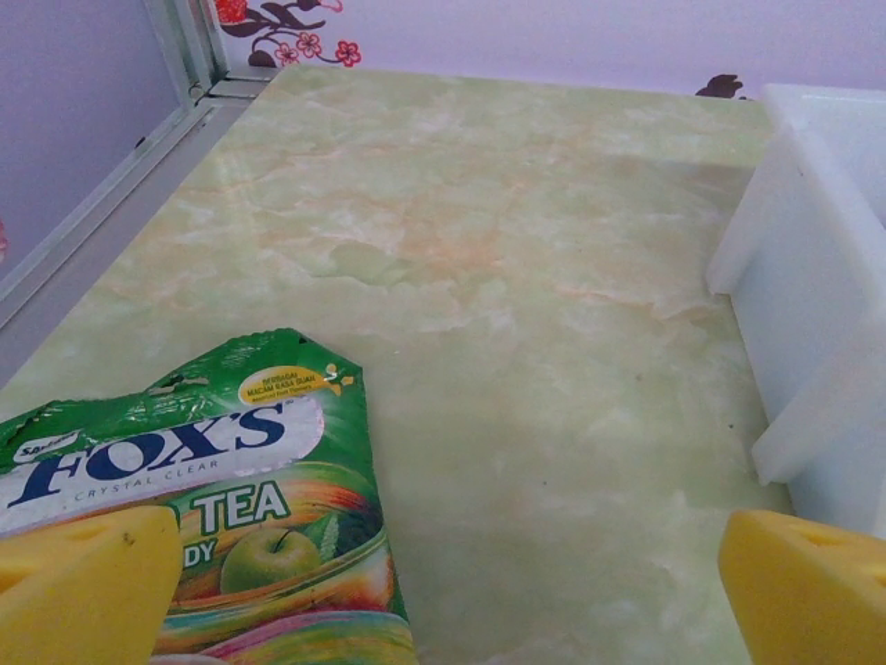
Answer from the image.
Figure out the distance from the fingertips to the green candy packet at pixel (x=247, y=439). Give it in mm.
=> 91 mm
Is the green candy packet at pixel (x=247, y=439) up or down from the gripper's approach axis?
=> down
